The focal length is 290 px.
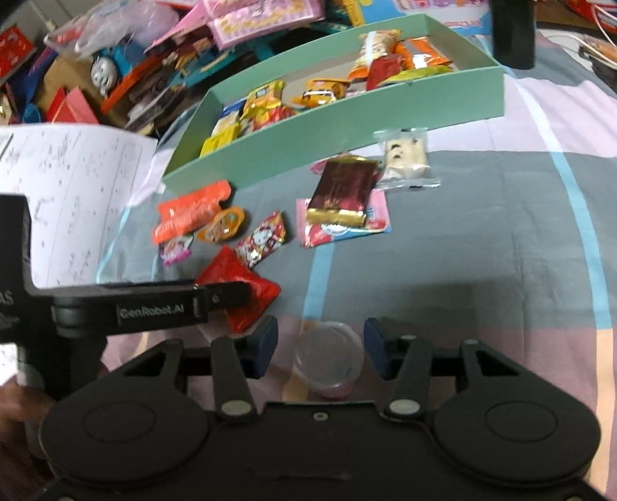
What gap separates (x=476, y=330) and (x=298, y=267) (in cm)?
14.3

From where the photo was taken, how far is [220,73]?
0.587 meters

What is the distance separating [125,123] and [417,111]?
2.693ft

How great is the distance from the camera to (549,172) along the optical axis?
17.6cm

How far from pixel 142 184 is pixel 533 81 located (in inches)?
26.03

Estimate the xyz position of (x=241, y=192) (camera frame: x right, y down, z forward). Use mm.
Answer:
(-87, -69, 309)

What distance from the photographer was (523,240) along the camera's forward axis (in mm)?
166

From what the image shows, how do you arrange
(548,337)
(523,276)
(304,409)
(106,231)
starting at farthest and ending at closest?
(106,231), (523,276), (548,337), (304,409)

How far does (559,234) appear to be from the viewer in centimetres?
15.4

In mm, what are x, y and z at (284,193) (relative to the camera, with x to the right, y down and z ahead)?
(-35, -60, 279)

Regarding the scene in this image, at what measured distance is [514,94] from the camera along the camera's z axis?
8.87 inches

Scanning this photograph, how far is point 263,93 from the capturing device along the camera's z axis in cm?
38.1

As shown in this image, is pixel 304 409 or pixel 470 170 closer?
pixel 304 409

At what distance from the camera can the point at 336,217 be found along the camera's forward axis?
0.218m

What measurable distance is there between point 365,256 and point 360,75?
26.1 centimetres

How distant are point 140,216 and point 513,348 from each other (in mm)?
503

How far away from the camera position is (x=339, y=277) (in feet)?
0.697

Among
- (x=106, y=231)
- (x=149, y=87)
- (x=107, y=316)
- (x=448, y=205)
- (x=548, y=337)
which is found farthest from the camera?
(x=149, y=87)

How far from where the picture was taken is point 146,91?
2.070 ft

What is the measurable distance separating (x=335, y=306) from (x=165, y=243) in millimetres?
234

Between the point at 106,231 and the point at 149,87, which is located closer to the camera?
the point at 106,231

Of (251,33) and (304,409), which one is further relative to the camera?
(251,33)

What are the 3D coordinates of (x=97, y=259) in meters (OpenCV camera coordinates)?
(-0.410, 0.009, 0.414)
